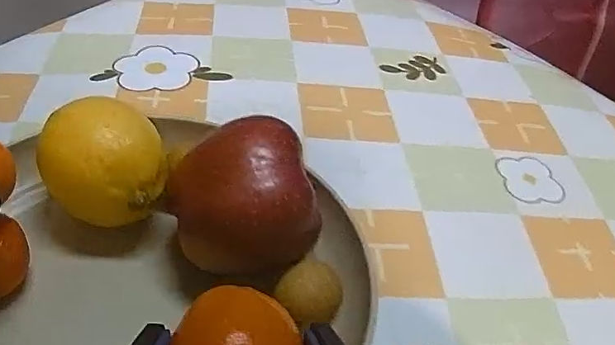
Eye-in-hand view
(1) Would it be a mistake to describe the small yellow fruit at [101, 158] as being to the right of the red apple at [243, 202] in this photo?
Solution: yes
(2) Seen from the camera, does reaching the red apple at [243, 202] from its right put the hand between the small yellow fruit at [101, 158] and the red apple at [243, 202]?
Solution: no
